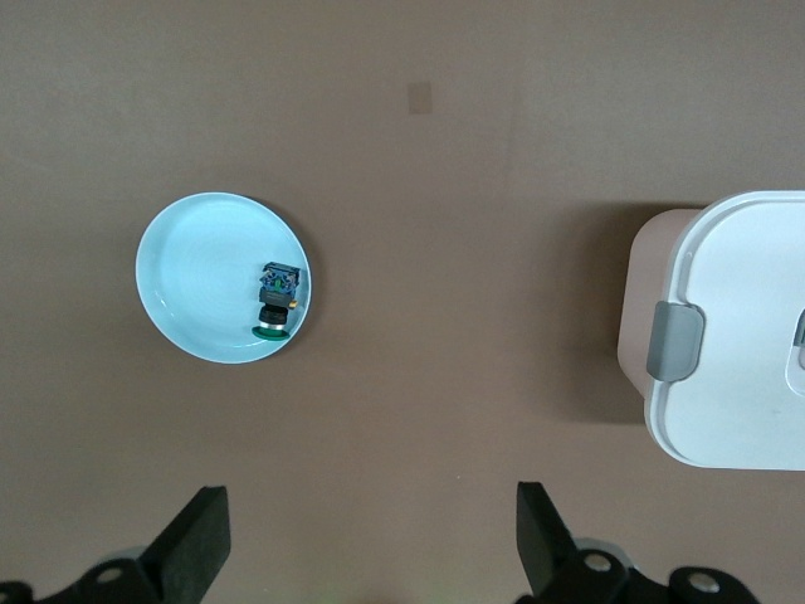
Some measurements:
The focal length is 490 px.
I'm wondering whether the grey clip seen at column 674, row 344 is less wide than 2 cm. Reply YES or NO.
NO.
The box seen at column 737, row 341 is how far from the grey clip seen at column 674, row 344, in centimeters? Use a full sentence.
A string stretched from the grey clip seen at column 674, row 344 to the box seen at column 737, row 341 would measure 5.2 cm.
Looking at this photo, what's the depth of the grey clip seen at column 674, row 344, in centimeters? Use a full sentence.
The camera is separated from the grey clip seen at column 674, row 344 by 38.7 cm.
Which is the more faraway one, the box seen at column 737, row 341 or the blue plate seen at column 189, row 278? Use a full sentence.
Given the box seen at column 737, row 341 and the blue plate seen at column 189, row 278, the farther one from the lens is the blue plate.
